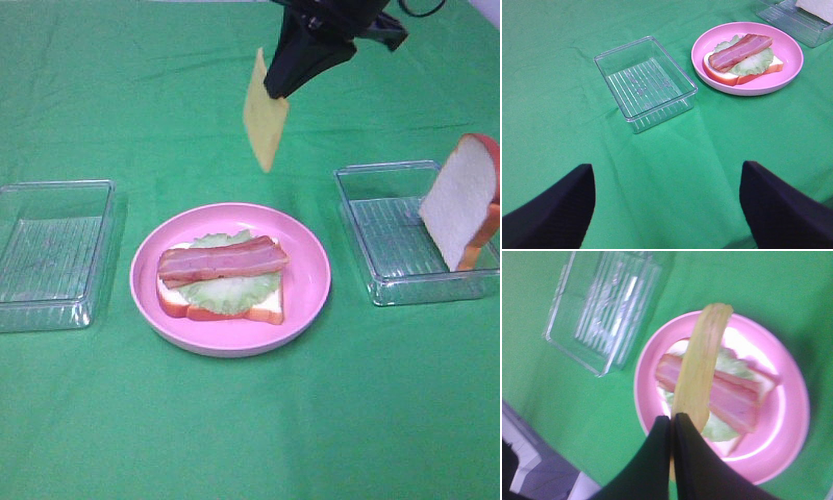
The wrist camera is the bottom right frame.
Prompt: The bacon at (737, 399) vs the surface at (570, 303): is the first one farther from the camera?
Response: No

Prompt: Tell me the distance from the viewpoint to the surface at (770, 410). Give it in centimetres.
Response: Its depth is about 30.3 centimetres.

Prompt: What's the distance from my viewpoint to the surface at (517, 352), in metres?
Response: Around 0.527 metres.

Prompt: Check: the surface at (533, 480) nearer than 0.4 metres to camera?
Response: No

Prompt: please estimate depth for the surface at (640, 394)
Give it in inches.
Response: Its depth is about 14.1 inches.

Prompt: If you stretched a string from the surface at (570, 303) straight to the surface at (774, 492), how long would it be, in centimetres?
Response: Somewhere around 42.1 centimetres.

